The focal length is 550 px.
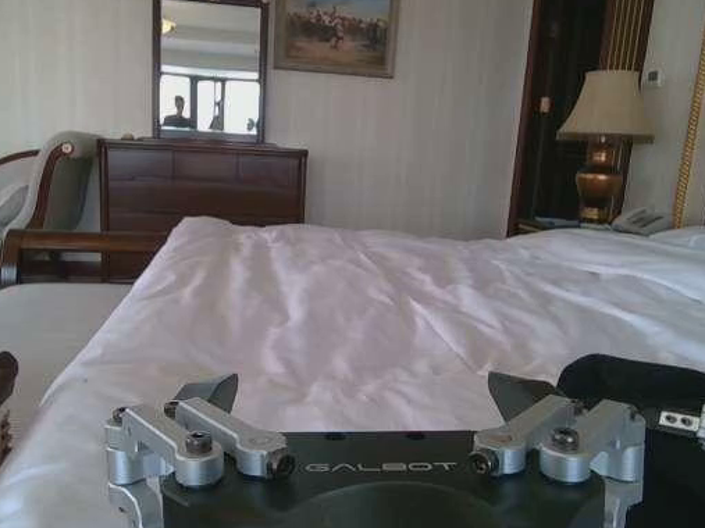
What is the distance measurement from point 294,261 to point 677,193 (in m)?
2.090

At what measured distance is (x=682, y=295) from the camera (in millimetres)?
1120

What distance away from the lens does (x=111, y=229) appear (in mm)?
3030

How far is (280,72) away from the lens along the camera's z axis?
352.3cm

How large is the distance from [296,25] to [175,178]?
1.293 m

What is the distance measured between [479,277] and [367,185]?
8.705 ft

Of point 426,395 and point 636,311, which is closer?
point 426,395

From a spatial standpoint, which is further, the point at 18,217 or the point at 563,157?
the point at 563,157

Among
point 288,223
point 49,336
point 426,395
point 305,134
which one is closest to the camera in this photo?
point 426,395

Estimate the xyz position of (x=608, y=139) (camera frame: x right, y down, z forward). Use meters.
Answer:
(1.226, -0.597, 2.655)

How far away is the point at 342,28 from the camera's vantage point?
3.538 m

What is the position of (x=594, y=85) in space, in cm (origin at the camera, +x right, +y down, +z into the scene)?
(113.5, -83.9, 259.4)

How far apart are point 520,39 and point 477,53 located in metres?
0.328

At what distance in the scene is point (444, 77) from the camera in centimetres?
374.7

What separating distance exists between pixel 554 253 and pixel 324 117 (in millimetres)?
2367

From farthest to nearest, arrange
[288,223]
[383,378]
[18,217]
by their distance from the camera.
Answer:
[288,223] > [18,217] > [383,378]

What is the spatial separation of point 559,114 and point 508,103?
354 millimetres

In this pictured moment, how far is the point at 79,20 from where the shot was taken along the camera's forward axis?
3207 mm

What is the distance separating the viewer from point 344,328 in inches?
30.81

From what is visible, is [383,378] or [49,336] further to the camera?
[49,336]

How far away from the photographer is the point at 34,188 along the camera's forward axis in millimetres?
2665

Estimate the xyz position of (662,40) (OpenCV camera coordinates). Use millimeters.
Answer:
(1470, -1060, 2623)

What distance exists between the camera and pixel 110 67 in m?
3.294
